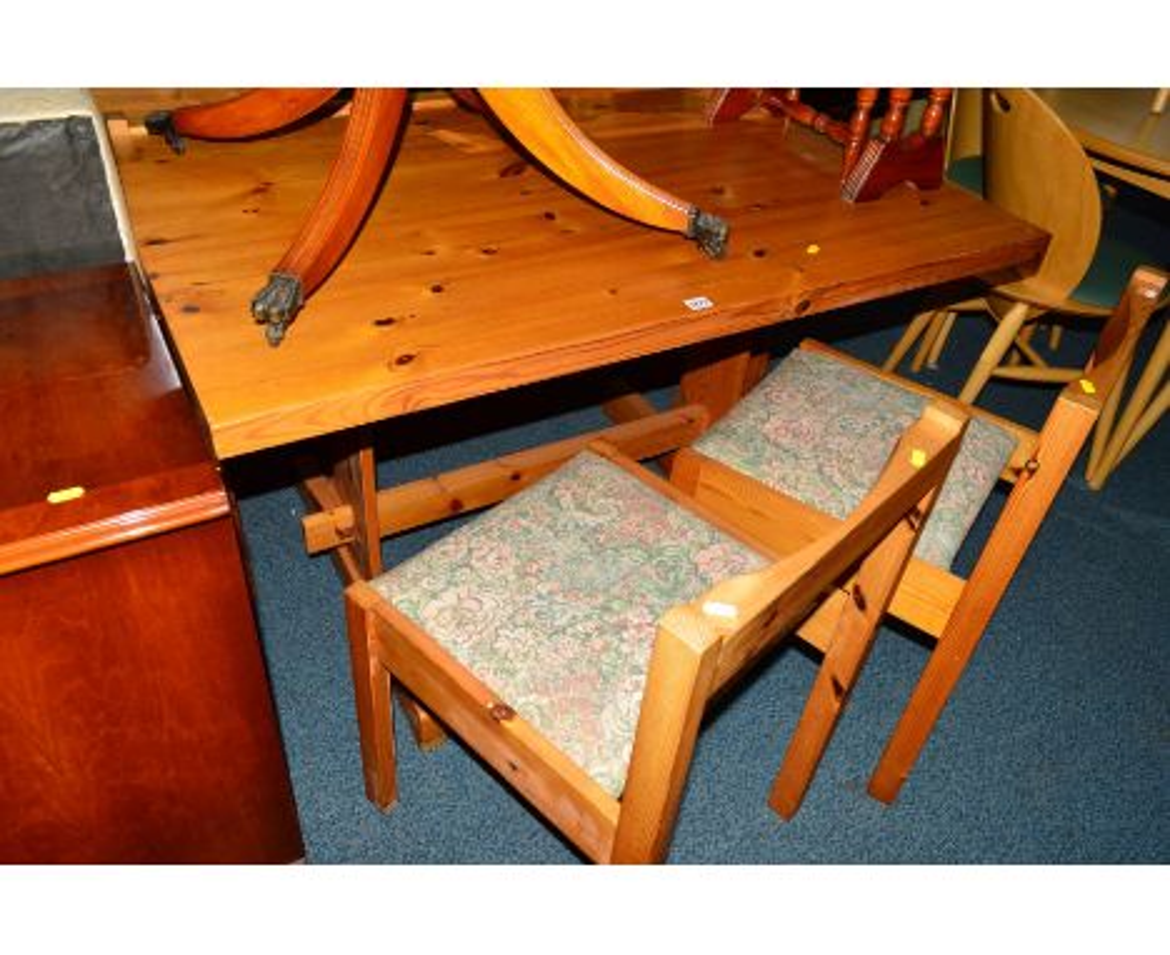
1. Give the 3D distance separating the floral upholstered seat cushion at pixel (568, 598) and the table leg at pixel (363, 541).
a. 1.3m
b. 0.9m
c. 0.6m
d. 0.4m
c
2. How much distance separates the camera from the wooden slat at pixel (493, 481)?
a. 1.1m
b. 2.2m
b
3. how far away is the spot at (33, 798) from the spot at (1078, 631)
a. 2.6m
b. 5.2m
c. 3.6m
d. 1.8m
d
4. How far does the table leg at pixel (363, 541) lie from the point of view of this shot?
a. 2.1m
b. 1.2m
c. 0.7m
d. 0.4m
a
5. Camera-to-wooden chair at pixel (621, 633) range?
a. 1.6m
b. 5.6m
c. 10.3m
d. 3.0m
a
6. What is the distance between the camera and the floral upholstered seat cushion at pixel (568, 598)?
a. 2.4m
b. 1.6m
b
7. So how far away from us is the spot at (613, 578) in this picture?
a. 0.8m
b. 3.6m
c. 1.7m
c
